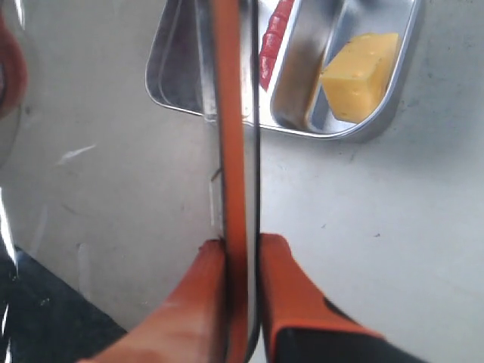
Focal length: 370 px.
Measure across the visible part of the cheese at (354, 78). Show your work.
True span ≈ 6.7 cm
Edge pixels: (341, 119), (369, 33)
Span in pixels = √((369 − 341)² + (119 − 33)²) = 90 px
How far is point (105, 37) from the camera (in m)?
0.511
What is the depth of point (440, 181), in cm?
24.9
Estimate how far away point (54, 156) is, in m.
0.528
